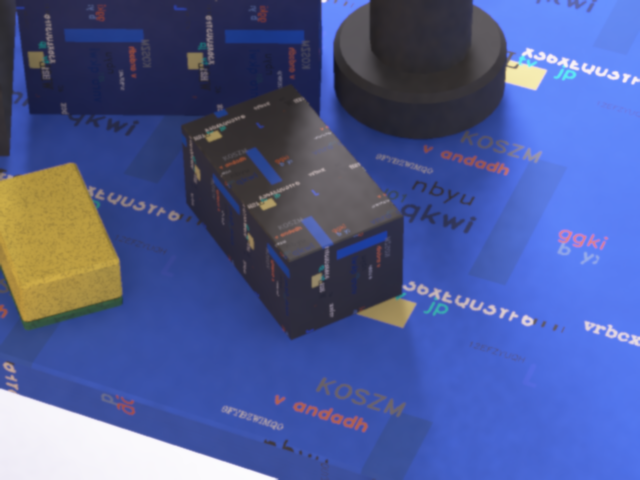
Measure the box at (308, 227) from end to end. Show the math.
Actual size ≈ 13.8 cm
Edge pixels: (219, 111), (369, 307)
Size in pixels = √((369 - 219)² + (307 - 111)²) = 247 px
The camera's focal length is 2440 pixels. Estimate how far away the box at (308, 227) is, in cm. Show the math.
Depth = focal length · actual size / size in pixels = 2440 · 13.8 / 247 = 136.3 cm
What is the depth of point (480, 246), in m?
1.356
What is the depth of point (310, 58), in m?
1.403
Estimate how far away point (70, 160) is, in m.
1.410
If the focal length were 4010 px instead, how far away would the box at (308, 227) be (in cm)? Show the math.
Depth = focal length · actual size / size in pixels = 4010 · 13.8 / 247 = 224.0 cm
